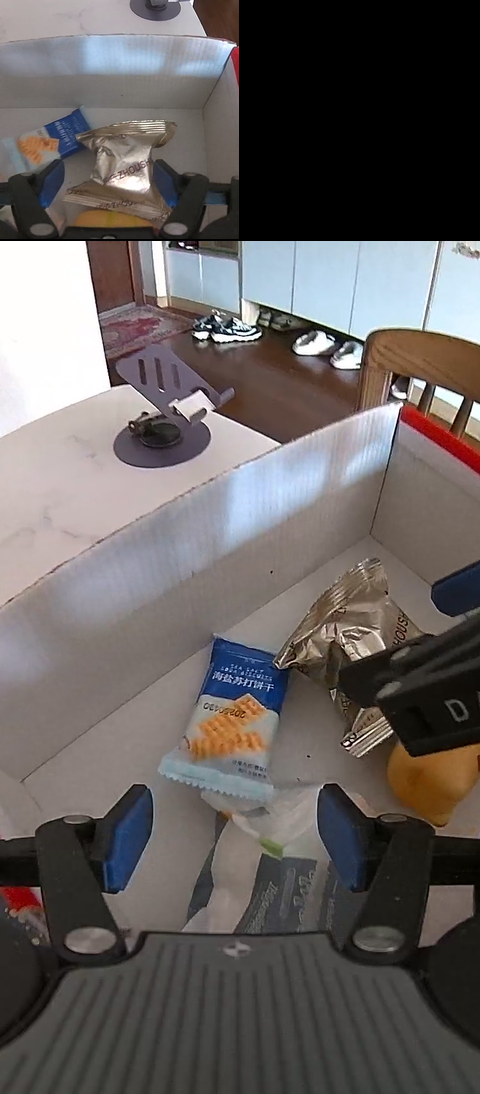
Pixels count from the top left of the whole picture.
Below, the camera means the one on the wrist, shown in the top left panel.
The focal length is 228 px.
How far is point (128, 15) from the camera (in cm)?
31.5
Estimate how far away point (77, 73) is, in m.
0.19
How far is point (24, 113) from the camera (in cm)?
24.3
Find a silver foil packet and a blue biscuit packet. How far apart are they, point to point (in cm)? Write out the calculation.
Silver foil packet: pixel (127, 162), depth: about 17.4 cm
Blue biscuit packet: pixel (51, 138), depth: about 20.4 cm
Difference across the image: about 6.9 cm
Depth difference = 20.4 - 17.4 = 3.0 cm
Total distance = sqrt(difference across the image^2 + depth difference^2) = sqrt(6.9^2 + 3.0^2) = 7.5 cm
